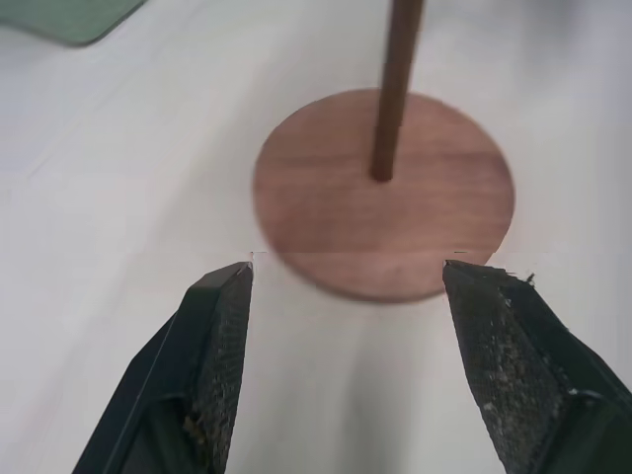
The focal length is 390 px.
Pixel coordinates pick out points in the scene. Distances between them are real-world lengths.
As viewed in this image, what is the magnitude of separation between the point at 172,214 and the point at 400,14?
0.154 meters

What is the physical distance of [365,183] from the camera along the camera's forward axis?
21.0 centimetres

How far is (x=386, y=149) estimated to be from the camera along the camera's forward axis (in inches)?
7.57

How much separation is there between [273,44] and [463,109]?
0.147m

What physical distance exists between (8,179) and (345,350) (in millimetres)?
239

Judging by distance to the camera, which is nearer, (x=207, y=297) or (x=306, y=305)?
(x=207, y=297)

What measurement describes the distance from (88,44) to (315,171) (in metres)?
0.225

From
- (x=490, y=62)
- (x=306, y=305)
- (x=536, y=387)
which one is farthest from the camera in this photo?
(x=490, y=62)

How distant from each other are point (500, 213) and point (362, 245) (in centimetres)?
7.2

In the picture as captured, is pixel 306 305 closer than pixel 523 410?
No

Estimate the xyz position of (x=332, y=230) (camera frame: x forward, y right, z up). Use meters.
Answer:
(0.198, 0.008, 0.004)

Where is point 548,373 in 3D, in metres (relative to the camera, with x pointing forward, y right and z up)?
(0.061, 0.037, -0.021)

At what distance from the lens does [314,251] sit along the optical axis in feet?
0.633

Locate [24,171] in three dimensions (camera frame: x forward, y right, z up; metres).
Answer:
(0.249, -0.189, 0.044)

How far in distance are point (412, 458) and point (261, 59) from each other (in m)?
0.265

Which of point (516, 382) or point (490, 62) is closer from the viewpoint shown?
point (516, 382)

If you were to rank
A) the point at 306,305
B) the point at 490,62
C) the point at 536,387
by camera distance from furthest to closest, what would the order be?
the point at 490,62 → the point at 306,305 → the point at 536,387

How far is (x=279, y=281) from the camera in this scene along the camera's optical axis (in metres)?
0.196

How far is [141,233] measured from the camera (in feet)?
0.711

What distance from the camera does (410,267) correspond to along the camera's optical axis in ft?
0.609

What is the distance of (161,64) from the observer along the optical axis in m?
0.291

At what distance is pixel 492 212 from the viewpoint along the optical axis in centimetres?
19.7

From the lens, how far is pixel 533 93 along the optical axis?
0.246m
